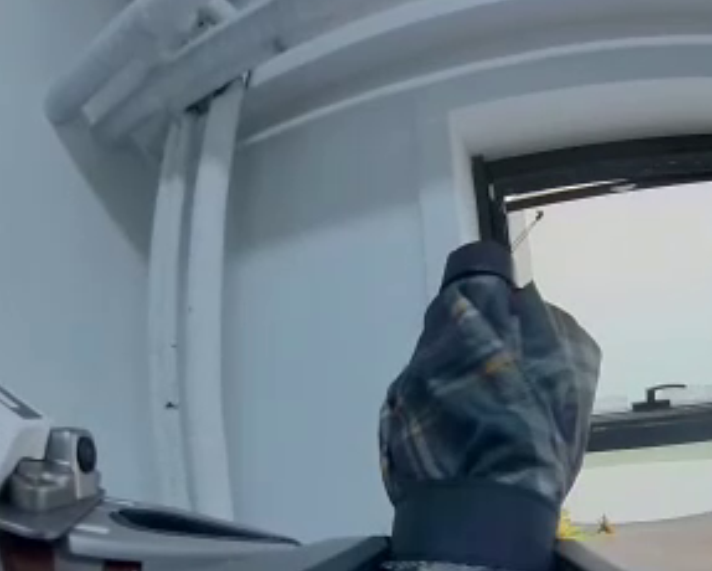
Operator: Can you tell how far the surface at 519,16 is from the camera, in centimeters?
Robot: The camera is 85.0 centimeters from the surface at 519,16.
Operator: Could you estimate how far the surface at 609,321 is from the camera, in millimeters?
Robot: Roughly 921 millimeters.
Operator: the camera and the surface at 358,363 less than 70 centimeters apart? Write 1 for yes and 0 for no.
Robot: 0
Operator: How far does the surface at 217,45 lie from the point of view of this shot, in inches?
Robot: Estimated at 37.9 inches.
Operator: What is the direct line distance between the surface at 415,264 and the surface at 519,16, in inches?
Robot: roughly 28.5 inches
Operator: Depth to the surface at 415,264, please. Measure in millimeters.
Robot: That's 907 millimeters.
